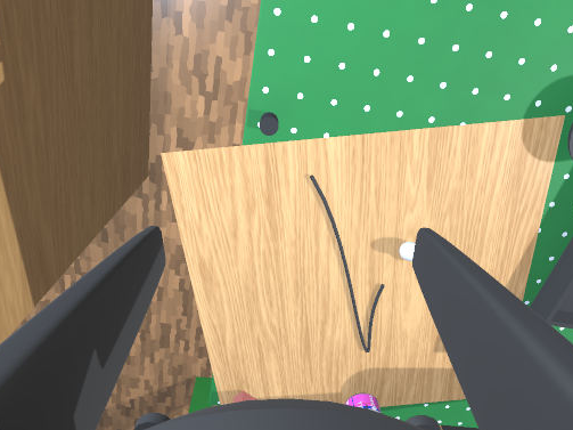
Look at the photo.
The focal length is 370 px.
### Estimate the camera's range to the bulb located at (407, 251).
451 millimetres.

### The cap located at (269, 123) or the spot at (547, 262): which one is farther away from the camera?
The spot at (547, 262).

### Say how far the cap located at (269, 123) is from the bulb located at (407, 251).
225 millimetres.

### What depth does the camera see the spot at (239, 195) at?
433 millimetres.

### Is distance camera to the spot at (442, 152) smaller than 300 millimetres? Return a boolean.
False

